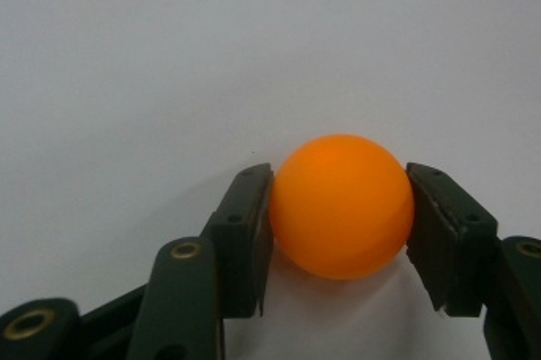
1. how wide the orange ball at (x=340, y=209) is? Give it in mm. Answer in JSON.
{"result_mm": 33}
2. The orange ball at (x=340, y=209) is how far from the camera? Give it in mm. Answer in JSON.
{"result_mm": 69}
